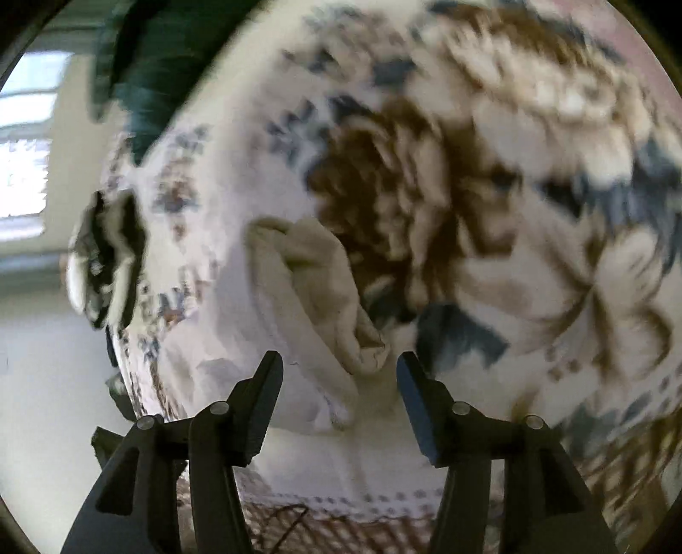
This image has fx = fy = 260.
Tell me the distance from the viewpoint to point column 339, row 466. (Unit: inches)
8.5
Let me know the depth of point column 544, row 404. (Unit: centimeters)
12.2
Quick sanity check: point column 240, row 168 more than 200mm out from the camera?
Yes
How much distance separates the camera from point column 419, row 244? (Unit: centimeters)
16.9
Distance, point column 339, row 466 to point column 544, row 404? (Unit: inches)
7.5
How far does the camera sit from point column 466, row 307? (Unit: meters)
0.153
